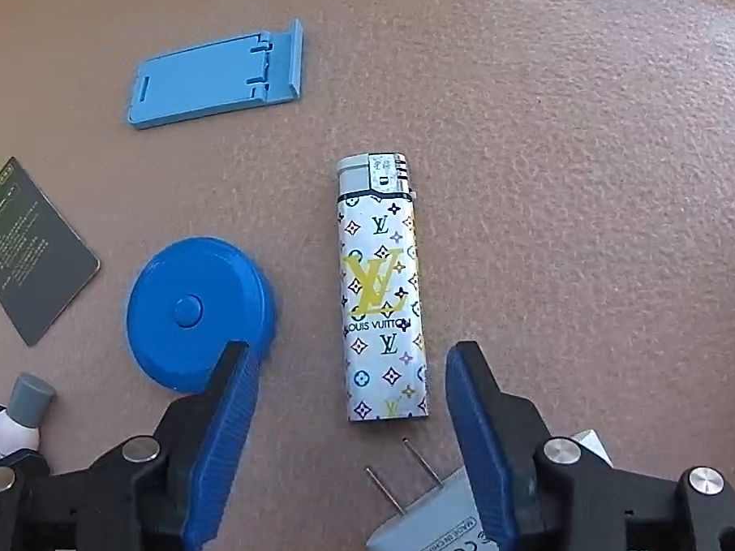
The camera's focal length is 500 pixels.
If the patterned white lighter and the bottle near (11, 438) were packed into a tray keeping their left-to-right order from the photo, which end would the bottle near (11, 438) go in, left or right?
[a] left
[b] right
[a] left
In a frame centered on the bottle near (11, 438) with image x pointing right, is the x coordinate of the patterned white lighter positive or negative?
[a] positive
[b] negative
[a] positive
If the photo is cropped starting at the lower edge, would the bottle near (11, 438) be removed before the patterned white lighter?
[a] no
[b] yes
[b] yes
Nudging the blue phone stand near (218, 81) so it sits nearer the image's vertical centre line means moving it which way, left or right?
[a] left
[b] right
[b] right
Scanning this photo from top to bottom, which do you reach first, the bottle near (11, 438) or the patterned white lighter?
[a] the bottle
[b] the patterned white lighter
[b] the patterned white lighter
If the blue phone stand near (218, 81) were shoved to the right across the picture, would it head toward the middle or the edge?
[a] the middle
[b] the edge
[a] the middle
